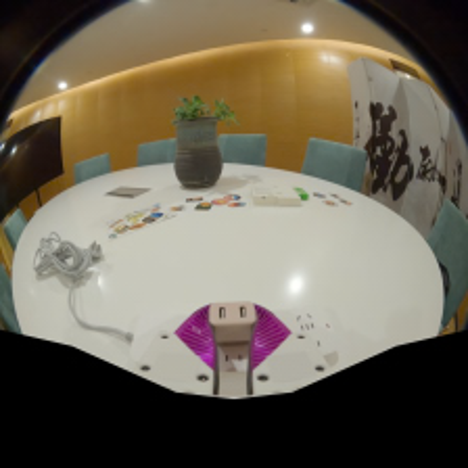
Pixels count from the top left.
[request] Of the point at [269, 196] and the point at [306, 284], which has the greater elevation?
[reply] point at [269, 196]
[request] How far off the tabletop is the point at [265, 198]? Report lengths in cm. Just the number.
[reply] 2.3
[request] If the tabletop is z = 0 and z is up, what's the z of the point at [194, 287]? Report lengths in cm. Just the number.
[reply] 0.0
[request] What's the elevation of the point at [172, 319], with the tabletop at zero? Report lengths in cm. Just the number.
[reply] 3.1
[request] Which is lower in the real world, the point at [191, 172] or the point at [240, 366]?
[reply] point at [240, 366]
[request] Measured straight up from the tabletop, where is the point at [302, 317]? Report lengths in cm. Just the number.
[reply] 3.0
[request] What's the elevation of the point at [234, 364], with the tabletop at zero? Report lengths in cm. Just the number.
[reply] 3.0
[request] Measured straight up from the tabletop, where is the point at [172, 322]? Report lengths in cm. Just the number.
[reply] 3.1
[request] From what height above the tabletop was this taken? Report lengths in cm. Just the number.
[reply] 21.0
